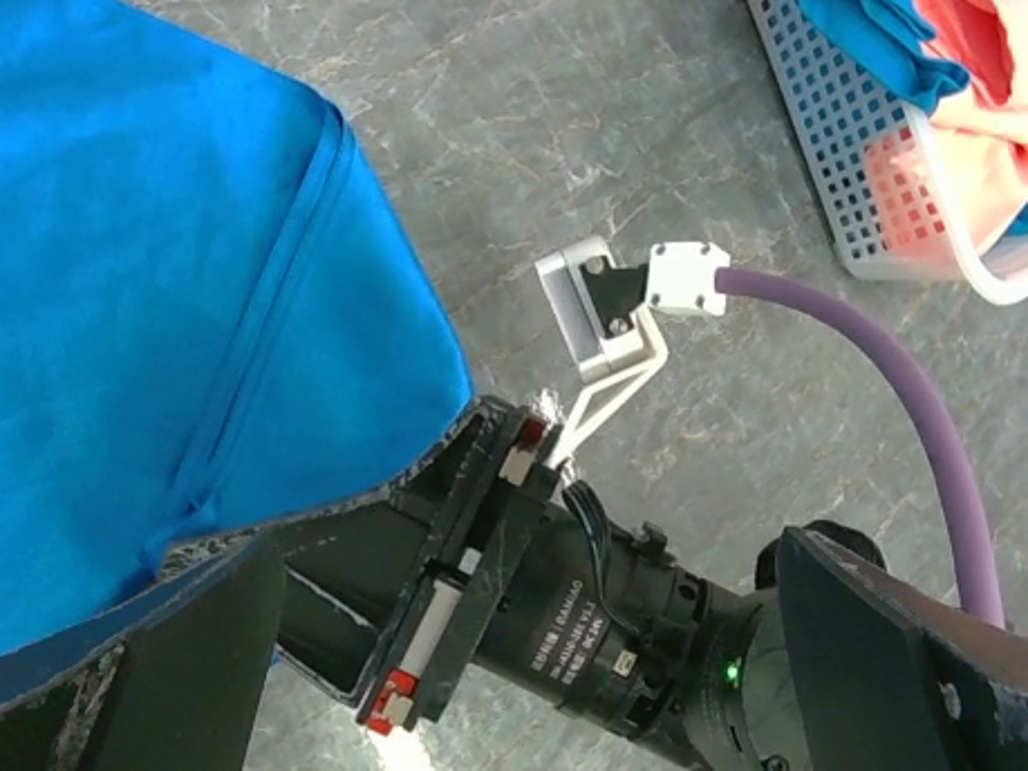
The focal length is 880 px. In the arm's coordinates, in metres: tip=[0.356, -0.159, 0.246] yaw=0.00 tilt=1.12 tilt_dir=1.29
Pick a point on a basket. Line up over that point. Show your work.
Basket: at (845, 113)
Where the gripper would land: (308, 572)
Gap right in the image ≈ 0.306 m
Gap up in the image ≈ 0.259 m
Image right, in the arm's axes = (cos(yaw), sin(yaw)) = (cos(0.00), sin(0.00)) = (1.000, 0.000)
Image up, in the arm's axes = (-sin(yaw), cos(yaw)) = (0.000, 1.000)
Move = gap right · image right + gap up · image up = 0.306 · (1.000, 0.000) + 0.259 · (0.000, 1.000) = (0.306, 0.259) m
Target = tip + move = (0.356, -0.159) + (0.306, 0.259) = (0.662, 0.100) m
Distance to move = √(0.306² + 0.259²) = 0.401 m
Already lined up (within 0.02 m)? 0.401 ≥ 0.02, so no
